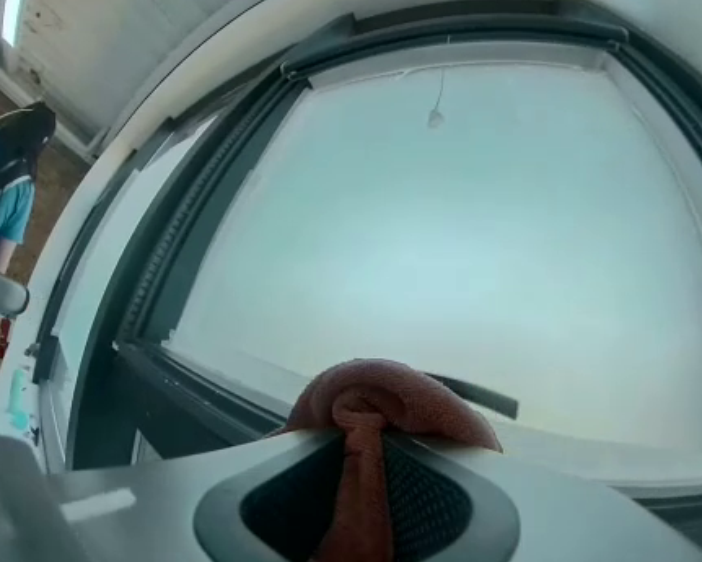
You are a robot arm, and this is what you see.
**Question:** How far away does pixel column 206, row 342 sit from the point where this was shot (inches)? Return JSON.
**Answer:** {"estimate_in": 13.3}

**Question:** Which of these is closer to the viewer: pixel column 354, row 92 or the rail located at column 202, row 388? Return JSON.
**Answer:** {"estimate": "rail located at column 202, row 388"}

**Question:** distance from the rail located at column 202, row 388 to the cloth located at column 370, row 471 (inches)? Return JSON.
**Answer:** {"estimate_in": 8.5}

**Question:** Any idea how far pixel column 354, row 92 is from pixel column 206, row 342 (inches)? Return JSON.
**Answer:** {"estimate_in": 25.0}

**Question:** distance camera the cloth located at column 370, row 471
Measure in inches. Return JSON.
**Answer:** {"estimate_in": 3.2}

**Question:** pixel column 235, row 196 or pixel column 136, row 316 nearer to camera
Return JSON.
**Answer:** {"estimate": "pixel column 136, row 316"}

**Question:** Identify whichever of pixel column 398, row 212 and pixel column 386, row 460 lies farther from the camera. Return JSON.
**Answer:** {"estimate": "pixel column 398, row 212"}

